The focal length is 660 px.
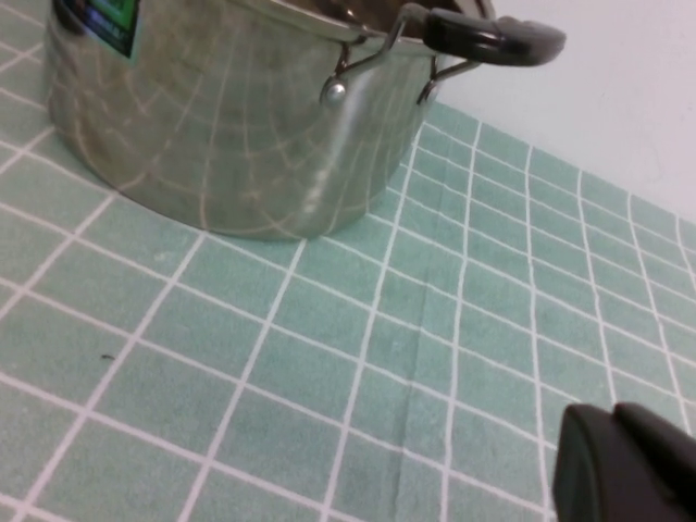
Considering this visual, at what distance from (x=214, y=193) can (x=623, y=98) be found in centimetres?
41.3

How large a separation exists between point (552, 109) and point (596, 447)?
556 mm

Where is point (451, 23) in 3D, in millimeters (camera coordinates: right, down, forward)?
(40, -96, 252)

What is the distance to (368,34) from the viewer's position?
0.930ft

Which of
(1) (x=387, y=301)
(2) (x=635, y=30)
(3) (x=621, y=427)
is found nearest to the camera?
(3) (x=621, y=427)

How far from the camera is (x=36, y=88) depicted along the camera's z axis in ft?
1.259

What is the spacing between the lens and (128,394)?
0.270 meters

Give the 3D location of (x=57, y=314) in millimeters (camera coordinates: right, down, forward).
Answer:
(-123, 17, 283)

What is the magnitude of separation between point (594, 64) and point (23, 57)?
445mm

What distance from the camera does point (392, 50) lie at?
0.956 feet

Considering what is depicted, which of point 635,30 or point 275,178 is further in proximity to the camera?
point 635,30

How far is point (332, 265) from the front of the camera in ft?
1.246

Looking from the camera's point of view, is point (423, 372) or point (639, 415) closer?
point (639, 415)

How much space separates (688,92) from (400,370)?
40.9 centimetres

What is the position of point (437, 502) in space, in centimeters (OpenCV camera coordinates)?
(4.1, 10.1, 29.3)

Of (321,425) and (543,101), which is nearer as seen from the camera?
(321,425)

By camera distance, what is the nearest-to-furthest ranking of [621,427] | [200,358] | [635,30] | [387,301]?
1. [621,427]
2. [200,358]
3. [387,301]
4. [635,30]

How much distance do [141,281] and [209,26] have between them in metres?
0.120

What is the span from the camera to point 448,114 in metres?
0.595

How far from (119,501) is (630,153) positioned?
0.545 metres

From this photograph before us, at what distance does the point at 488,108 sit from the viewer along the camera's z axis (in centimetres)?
61.0

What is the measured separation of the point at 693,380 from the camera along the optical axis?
1.475 feet

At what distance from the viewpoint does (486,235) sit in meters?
0.475
